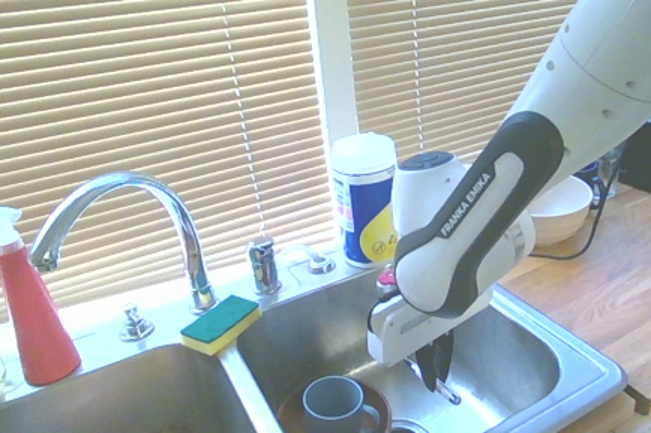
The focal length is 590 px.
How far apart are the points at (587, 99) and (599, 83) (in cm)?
1.8
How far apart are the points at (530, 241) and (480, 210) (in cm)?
15.5
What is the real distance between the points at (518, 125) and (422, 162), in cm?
21.7
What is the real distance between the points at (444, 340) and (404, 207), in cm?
22.9
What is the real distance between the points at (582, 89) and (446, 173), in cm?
23.2
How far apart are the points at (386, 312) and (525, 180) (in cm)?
30.6
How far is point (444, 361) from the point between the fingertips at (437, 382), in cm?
4.2
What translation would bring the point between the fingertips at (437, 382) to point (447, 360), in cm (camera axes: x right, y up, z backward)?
1.4, 3.7, 1.6
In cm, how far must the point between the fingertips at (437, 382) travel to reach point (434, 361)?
5.4
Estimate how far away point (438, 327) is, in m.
0.787
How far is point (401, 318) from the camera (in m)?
0.735
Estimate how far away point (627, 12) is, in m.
0.438
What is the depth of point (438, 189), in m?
0.682
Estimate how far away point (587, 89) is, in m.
0.479
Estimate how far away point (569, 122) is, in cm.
49.1
